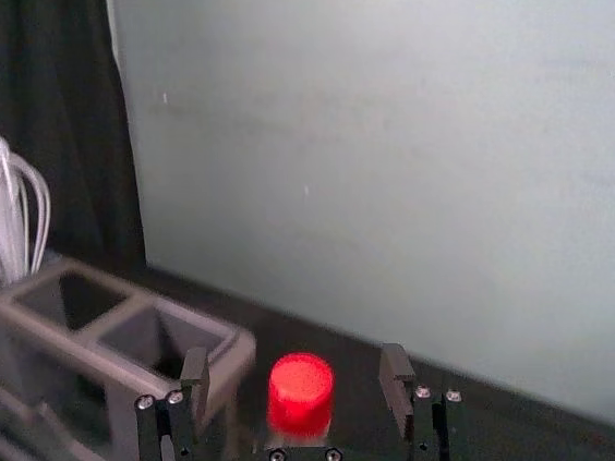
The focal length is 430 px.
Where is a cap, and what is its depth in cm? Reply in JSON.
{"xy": [299, 395], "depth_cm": 18.5}
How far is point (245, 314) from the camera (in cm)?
52.0
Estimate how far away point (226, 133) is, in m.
0.83
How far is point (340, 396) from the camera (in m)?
0.41
